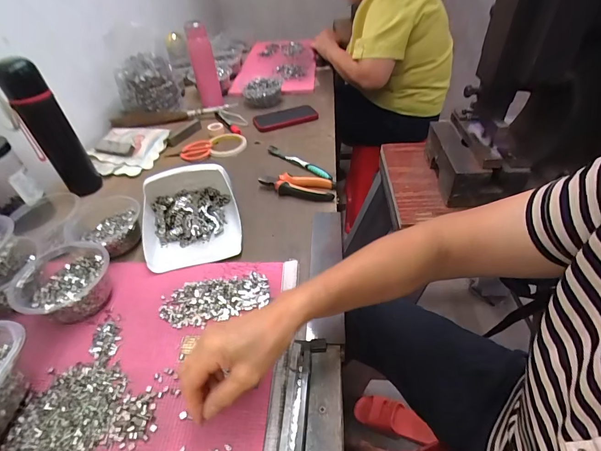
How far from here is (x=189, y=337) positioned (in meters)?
0.42

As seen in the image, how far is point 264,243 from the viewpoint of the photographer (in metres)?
0.54

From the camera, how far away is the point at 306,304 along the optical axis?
1.080 ft

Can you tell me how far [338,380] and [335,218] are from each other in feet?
0.87

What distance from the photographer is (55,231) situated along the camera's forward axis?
22.30 inches

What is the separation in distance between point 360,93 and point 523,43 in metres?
0.69

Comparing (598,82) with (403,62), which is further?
(403,62)

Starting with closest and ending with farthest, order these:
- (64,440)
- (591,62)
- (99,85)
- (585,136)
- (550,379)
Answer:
(550,379) < (64,440) < (591,62) < (585,136) < (99,85)

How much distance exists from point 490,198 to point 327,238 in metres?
0.34

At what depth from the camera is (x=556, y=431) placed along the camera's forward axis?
0.27 meters

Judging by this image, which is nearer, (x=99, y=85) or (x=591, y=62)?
(x=591, y=62)

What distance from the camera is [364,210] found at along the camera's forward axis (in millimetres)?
940

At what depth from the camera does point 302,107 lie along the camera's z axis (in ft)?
3.07

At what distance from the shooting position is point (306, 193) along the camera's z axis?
622 mm

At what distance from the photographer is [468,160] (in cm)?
60.2

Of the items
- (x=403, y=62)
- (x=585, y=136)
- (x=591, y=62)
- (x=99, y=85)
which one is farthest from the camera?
(x=403, y=62)

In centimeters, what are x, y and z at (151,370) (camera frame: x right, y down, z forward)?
(-17.7, 17.2, 39.0)

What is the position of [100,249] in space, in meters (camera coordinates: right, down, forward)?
(-0.285, 0.034, 0.469)

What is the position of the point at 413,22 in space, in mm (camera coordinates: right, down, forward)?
(337, -604, 979)

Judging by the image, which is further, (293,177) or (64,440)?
(293,177)

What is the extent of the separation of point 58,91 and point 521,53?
1044 millimetres

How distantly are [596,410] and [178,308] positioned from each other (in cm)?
43.3

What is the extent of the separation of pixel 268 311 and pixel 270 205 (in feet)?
1.05
